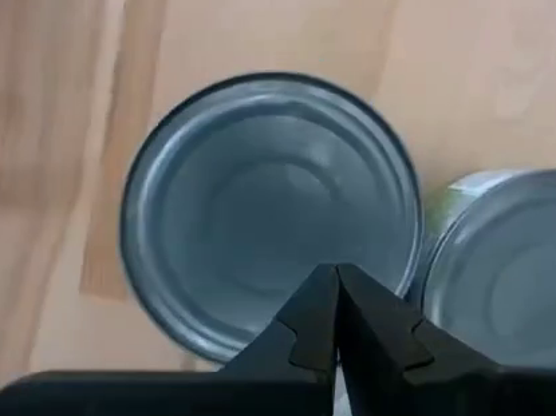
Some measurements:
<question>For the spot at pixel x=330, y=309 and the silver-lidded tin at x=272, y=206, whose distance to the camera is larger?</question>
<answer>silver-lidded tin at x=272, y=206</answer>
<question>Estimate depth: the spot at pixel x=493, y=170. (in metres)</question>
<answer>0.158</answer>
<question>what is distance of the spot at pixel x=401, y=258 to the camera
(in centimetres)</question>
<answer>12.4</answer>
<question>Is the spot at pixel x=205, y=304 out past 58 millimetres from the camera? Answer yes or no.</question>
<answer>Yes</answer>
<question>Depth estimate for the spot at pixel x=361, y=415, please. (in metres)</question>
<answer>0.078</answer>
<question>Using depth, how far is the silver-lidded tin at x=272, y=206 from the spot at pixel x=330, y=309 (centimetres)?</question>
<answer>5.4</answer>
